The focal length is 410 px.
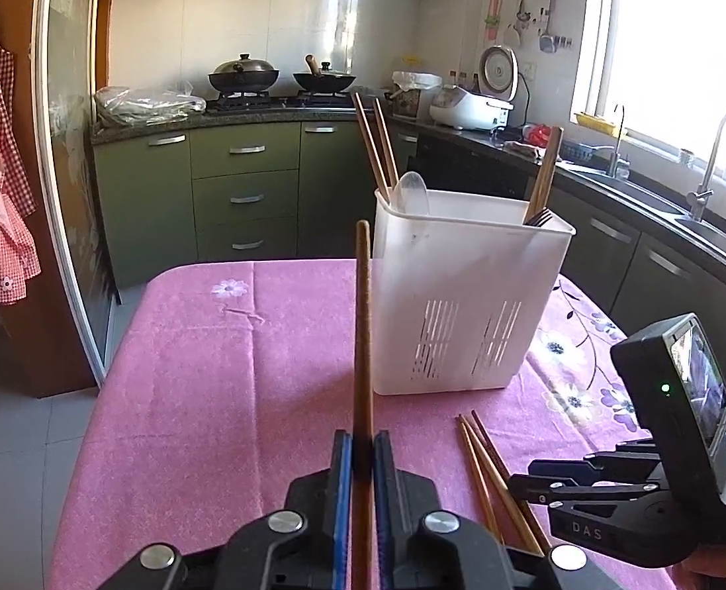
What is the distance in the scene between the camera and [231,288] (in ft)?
1.51

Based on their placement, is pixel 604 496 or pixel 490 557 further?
pixel 604 496

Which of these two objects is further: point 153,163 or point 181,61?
point 181,61

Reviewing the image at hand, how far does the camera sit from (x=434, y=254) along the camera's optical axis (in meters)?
0.26

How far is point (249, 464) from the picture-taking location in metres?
0.26

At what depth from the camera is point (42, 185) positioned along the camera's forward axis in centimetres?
80.1

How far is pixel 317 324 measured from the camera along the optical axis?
0.41m

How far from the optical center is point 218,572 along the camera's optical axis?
59 mm

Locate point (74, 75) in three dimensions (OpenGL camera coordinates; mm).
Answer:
(-1024, 839, -1037)

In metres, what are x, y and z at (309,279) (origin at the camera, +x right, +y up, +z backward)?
(-0.065, 0.020, -0.492)

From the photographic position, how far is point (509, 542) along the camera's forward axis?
215 mm

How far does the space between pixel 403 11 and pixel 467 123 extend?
3.855ft

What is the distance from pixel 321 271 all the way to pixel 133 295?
1.54m

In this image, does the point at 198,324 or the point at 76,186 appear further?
the point at 76,186

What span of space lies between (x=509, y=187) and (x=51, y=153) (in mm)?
1327

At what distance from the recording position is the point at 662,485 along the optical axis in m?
0.15

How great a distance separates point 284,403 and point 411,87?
168.0cm

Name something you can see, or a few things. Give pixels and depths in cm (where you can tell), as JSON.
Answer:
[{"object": "white slotted utensil holder", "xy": [462, 300], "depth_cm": 28.6}, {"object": "brown wooden chopstick", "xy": [362, 332]}]
